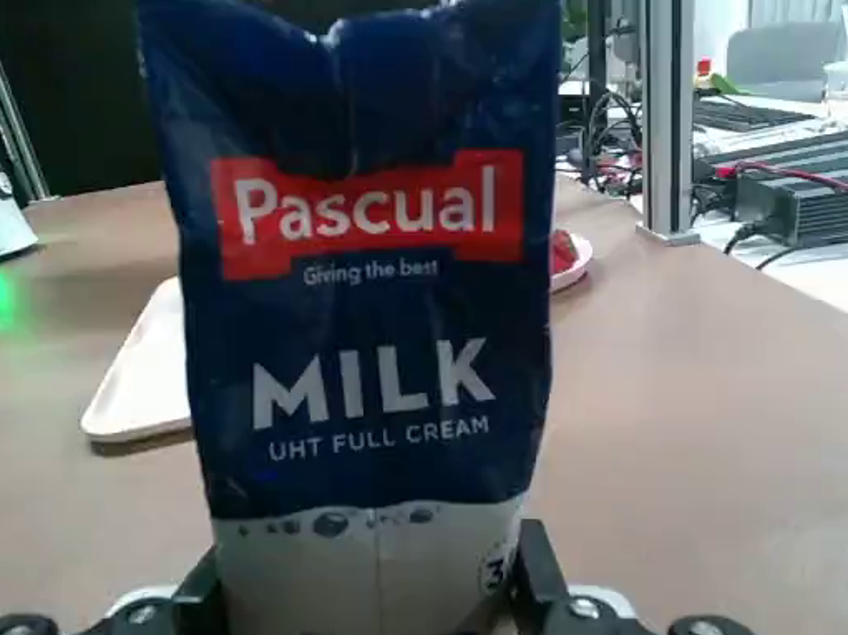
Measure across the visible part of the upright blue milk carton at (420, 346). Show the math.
Actual span ~ 5.6 cm
Endpoints: (187, 343), (550, 349)
Span in pixels = sqrt((550 - 187)**2 + (349 - 343)**2) = 363 px
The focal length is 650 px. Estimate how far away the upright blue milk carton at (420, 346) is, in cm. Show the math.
Distance = focal length * actual span / span in pixels = 650 * 5.6 / 363 = 10.0 cm
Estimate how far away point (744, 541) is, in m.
0.301
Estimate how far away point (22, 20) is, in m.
1.479
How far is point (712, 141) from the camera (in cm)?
92.2
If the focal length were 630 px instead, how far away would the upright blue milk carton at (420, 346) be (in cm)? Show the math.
Distance = focal length * actual span / span in pixels = 630 * 5.6 / 363 = 9.7 cm
